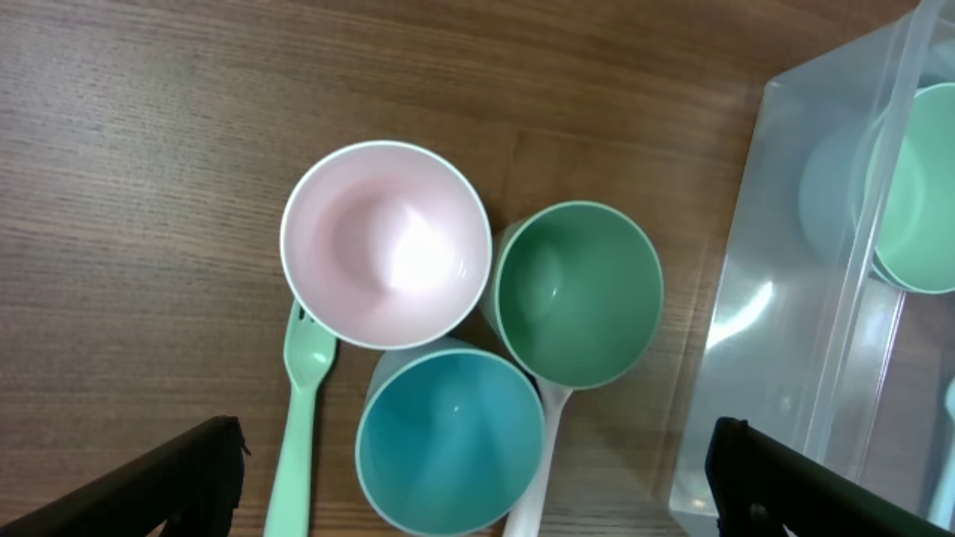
* **end effector to the cups located at column 576, row 291 axial:** 162 mm
* **side shift to align with the cups located at column 576, row 291:** 54 mm to the right
